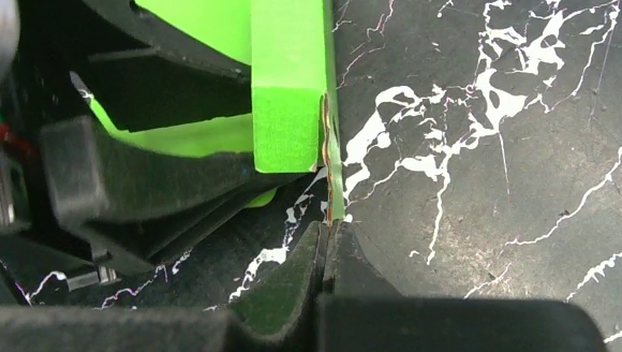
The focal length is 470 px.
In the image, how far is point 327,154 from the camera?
0.15 m

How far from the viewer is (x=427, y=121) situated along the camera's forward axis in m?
0.23

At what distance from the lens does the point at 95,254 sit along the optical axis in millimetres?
152

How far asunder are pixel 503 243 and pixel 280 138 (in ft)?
0.40

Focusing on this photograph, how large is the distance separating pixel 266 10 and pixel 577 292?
17.5 cm

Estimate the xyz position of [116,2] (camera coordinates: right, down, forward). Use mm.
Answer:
(-58, -52, 144)

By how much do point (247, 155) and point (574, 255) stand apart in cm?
15.1

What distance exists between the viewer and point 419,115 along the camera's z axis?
23.2 centimetres

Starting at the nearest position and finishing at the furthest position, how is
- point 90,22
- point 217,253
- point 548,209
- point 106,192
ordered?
point 106,192
point 90,22
point 548,209
point 217,253

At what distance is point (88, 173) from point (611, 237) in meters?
0.21

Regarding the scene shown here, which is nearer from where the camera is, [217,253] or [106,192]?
[106,192]

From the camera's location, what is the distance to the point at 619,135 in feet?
0.68

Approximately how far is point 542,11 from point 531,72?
0.119 feet

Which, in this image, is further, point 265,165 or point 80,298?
point 80,298

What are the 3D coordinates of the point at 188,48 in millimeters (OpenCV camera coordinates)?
(-42, -44, 167)

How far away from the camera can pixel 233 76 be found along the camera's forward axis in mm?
181

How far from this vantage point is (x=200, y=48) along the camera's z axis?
173 millimetres

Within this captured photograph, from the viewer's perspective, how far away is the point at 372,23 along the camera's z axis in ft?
0.82

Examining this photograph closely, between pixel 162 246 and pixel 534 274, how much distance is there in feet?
0.52

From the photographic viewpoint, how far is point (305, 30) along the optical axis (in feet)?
0.50

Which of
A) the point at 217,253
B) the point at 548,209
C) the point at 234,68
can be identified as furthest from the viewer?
the point at 217,253

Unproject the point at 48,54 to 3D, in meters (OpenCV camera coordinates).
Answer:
(-0.073, -0.034, 0.137)

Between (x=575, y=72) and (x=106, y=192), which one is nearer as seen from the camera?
(x=106, y=192)
